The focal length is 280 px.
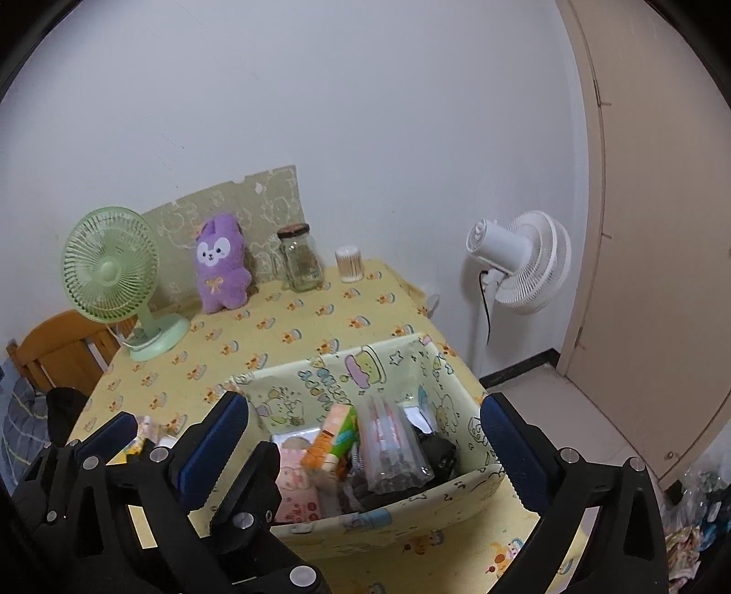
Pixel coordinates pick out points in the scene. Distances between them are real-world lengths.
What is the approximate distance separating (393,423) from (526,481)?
6.14 inches

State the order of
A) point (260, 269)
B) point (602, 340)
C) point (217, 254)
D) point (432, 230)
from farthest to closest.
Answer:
point (602, 340), point (432, 230), point (260, 269), point (217, 254)

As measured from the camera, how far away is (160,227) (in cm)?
55.6

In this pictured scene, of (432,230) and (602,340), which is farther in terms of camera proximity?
(602,340)

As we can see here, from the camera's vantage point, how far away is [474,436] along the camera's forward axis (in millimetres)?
172

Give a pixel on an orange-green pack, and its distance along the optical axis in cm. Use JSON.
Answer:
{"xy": [336, 437], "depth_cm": 21.4}

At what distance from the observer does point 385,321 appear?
466 millimetres

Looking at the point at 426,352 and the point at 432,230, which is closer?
the point at 426,352

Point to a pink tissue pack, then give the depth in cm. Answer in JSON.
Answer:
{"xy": [297, 491], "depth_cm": 19.9}

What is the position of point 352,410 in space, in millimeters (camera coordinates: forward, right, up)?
(243, -10, -85)

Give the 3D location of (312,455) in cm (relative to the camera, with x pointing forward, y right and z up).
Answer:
(19.8, -4.0, -10.9)

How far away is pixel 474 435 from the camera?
17.3 centimetres

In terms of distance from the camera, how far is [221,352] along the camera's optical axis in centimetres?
45.1

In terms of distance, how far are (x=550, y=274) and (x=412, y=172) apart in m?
0.423

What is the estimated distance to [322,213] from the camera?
2.152 feet

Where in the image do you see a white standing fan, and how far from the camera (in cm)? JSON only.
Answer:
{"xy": [521, 261], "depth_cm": 61.6}

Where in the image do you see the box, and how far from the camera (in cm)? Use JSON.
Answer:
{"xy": [329, 370], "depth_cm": 25.1}

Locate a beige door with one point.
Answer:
[654, 274]

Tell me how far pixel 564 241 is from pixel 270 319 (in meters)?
0.690

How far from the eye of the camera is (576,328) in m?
0.997

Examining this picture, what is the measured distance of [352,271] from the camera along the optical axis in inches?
24.22

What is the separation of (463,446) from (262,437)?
186 mm
